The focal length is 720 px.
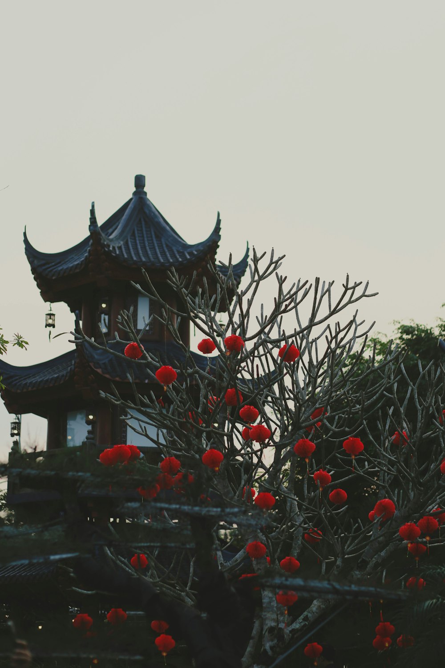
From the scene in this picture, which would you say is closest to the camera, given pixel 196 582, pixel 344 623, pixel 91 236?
pixel 344 623

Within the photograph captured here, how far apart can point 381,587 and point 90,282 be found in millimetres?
14376

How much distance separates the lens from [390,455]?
24.6 feet

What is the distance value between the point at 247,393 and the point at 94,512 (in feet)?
20.3

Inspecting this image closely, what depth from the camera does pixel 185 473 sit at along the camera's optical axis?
10.9ft

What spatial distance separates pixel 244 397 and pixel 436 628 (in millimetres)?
2931

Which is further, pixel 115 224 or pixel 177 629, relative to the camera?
pixel 115 224

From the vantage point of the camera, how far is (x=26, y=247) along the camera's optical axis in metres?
17.5

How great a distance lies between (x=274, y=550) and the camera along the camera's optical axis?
8.61 meters

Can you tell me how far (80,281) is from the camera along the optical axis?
1683 cm

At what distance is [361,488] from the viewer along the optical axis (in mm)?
14617

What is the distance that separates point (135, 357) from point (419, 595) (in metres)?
3.98

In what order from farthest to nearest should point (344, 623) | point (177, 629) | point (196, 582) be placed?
1. point (196, 582)
2. point (344, 623)
3. point (177, 629)

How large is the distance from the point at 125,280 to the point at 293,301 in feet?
31.4

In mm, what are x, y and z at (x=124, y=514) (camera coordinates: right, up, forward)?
(-480, -883, 3506)

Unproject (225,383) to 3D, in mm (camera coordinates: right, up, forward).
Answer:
(30, -445, 6477)

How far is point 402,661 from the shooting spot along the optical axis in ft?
18.0

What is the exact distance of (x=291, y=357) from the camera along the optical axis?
6.80m

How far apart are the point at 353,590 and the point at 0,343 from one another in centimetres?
771

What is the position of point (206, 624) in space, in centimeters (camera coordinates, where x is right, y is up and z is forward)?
(-7, -127, 313)

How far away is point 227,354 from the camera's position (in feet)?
22.6

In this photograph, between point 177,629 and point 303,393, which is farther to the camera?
point 303,393

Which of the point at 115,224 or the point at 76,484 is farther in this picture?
the point at 115,224
